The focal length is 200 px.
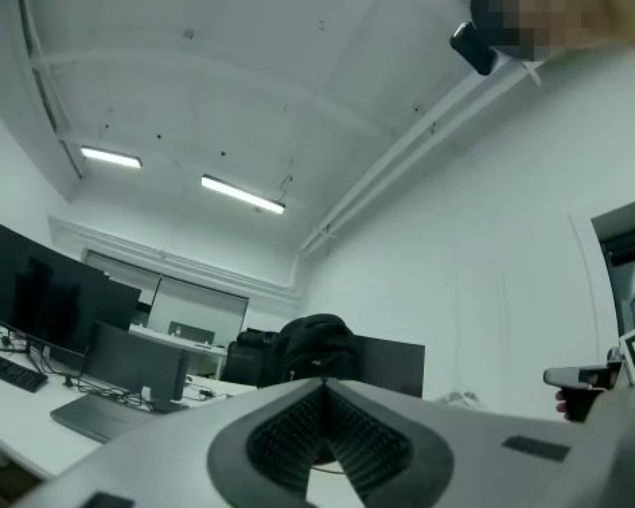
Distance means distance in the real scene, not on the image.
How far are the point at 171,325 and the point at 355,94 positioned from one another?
397.9 cm

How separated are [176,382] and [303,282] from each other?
3.16 meters

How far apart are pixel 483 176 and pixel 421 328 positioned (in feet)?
3.97

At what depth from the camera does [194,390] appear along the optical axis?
79.7 centimetres

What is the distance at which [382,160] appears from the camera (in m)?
1.74

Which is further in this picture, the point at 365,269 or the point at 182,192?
the point at 182,192

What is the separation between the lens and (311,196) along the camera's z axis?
10.240ft

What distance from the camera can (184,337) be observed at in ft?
9.09

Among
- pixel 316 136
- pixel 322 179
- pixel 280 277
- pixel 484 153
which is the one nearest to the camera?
pixel 484 153

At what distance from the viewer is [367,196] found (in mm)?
2137

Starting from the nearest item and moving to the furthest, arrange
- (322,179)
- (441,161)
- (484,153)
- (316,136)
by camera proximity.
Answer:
1. (484,153)
2. (441,161)
3. (316,136)
4. (322,179)

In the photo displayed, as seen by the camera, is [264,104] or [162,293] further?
[162,293]

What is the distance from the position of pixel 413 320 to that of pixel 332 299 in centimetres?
141.0

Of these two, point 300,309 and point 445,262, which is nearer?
point 445,262

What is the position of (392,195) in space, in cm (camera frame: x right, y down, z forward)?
(86.4, -69.6, 228.8)

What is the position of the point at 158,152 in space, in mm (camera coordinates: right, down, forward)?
(-2332, -1577, 2454)

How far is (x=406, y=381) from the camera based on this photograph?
899 millimetres

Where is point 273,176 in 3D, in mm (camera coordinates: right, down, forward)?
(-625, -1126, 2859)

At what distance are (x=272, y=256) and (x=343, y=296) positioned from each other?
182.4 cm

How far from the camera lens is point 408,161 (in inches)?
65.39

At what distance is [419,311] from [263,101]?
8.221ft

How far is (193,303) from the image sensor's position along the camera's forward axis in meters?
3.25

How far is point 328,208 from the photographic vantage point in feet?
10.73
